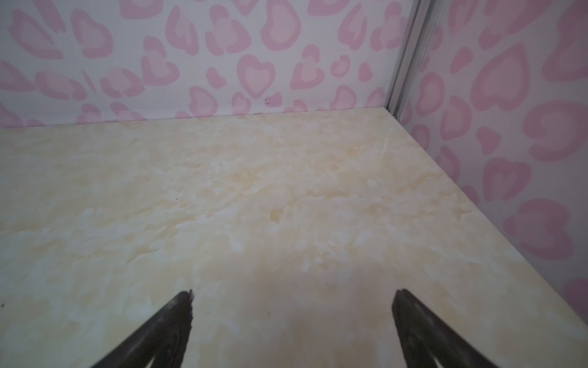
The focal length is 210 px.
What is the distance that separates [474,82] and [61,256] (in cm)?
54.7

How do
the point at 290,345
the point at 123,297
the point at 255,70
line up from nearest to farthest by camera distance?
the point at 290,345 → the point at 123,297 → the point at 255,70

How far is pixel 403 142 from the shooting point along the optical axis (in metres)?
0.344

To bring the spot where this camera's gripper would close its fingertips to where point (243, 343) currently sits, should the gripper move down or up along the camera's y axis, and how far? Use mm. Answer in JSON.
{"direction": "down", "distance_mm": 61}

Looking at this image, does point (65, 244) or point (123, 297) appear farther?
point (65, 244)

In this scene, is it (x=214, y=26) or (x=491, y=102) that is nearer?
(x=491, y=102)

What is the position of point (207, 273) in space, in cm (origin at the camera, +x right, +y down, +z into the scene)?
(-7.9, 7.7, 19.3)

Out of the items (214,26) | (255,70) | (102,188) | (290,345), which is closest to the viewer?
(290,345)

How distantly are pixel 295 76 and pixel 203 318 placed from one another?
1.317 feet

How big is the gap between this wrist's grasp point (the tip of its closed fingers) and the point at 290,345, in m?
0.086

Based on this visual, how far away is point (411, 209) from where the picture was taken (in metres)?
0.245

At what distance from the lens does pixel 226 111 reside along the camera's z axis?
443mm

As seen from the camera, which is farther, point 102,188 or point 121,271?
point 102,188

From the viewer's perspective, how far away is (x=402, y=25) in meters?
0.377

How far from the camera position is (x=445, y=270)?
7.64 inches

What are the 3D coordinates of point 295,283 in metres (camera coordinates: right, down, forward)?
(0.004, 0.083, 0.186)

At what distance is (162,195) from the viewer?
262 mm

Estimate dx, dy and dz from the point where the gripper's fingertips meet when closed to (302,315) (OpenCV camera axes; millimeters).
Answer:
(8, 49, 74)

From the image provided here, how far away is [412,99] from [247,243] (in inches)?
16.84

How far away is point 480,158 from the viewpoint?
301 mm

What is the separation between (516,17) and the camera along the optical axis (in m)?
0.246

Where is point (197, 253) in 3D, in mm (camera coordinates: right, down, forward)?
(-95, 64, 206)

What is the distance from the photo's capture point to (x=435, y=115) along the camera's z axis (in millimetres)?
373

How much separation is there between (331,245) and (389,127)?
26.6cm

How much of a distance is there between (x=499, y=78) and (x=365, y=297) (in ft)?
1.039

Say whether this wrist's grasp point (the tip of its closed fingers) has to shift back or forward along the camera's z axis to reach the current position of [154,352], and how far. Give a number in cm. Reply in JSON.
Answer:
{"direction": "back", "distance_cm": 2.5}

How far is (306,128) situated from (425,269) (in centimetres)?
26.6
